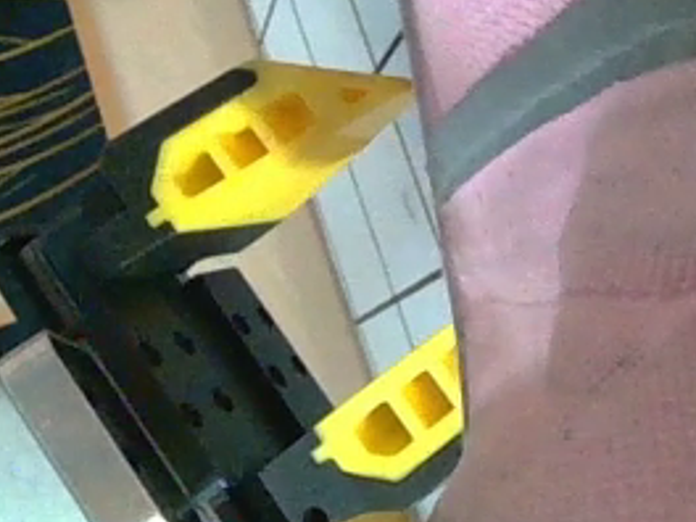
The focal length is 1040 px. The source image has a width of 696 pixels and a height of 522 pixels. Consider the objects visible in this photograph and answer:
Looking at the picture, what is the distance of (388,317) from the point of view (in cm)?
61.2

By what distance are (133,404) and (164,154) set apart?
0.053 metres

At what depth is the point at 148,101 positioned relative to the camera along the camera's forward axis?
77.5cm

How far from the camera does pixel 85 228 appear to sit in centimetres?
23.0

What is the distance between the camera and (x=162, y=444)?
0.219m

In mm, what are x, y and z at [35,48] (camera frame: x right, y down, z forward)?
(-226, -155, 768)

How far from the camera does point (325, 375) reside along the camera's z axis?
75.8 centimetres

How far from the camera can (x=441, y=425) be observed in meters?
0.220

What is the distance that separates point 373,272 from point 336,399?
0.556 feet

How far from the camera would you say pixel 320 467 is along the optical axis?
221 millimetres

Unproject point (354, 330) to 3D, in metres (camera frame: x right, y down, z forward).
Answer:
(0.006, 0.046, 0.706)

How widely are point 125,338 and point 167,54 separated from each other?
58.8 cm

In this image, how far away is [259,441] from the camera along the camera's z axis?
242 mm

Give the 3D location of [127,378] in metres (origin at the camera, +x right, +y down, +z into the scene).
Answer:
(-0.045, 0.024, 0.223)

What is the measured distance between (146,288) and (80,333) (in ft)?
0.064

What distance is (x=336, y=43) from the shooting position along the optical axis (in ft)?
1.796
